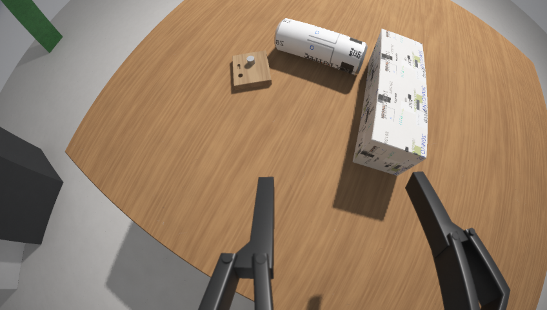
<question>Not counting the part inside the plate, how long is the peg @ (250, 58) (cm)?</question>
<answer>1 centimetre</answer>
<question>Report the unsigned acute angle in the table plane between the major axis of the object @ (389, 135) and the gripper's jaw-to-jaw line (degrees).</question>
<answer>71°</answer>
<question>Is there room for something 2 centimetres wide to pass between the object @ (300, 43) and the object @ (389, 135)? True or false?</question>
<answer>false</answer>
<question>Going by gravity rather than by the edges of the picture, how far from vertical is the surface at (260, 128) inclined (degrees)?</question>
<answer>90°</answer>
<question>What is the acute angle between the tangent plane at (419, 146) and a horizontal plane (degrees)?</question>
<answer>0°</answer>
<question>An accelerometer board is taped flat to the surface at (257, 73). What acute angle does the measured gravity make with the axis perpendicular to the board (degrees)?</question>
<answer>0°</answer>
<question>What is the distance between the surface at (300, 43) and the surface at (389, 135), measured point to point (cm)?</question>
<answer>18 centimetres</answer>
